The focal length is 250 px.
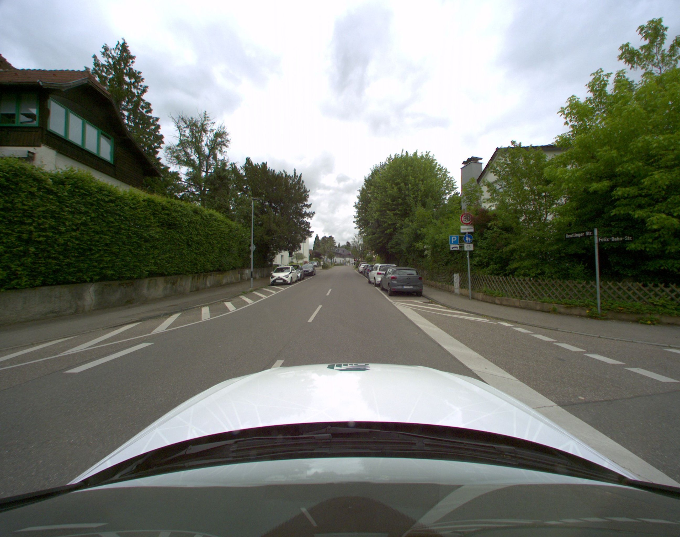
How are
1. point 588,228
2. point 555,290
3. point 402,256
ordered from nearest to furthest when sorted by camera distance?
point 588,228 → point 555,290 → point 402,256

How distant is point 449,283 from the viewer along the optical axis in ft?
48.9

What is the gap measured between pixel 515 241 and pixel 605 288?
123 inches

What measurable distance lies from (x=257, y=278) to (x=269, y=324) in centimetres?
1928

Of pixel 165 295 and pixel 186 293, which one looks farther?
pixel 186 293

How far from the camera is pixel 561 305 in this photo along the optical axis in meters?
8.28

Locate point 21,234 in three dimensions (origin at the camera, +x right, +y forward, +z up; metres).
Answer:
(-9.14, 7.20, 0.92)

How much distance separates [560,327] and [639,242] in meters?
3.84

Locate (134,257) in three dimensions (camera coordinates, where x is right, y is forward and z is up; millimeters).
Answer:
(-8558, 10356, 386)

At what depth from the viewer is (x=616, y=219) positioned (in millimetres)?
7967

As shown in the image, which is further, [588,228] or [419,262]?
[419,262]

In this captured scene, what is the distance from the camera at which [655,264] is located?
7.41 metres

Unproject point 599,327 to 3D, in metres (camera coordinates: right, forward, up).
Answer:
(6.70, 6.68, -1.57)

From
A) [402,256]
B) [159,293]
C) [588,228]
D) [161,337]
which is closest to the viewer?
[161,337]

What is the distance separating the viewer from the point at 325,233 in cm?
5525

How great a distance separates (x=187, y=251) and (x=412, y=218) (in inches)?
678

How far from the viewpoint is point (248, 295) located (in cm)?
1422

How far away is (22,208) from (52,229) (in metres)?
0.78

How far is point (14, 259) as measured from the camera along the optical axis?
716 cm

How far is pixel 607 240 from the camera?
7.51m

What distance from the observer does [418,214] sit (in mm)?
19667

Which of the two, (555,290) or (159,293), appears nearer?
(555,290)

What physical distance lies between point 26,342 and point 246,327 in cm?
479
